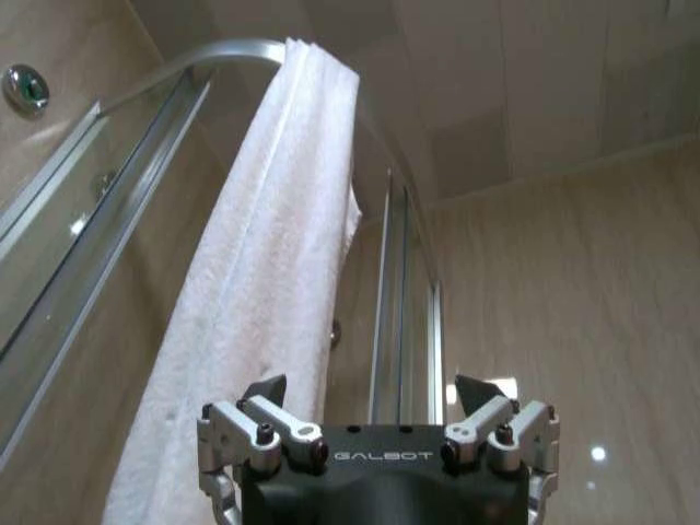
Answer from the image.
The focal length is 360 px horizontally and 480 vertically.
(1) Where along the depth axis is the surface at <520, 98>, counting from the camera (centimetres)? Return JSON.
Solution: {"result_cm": 125.1}
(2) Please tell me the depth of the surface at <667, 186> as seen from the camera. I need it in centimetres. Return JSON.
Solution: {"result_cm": 120.0}
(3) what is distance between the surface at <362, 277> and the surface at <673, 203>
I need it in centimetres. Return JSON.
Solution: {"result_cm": 108.8}
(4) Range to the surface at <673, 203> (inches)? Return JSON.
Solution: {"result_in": 45.7}
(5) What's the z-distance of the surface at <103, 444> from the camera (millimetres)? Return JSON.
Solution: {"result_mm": 980}
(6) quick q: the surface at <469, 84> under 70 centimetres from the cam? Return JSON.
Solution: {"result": false}
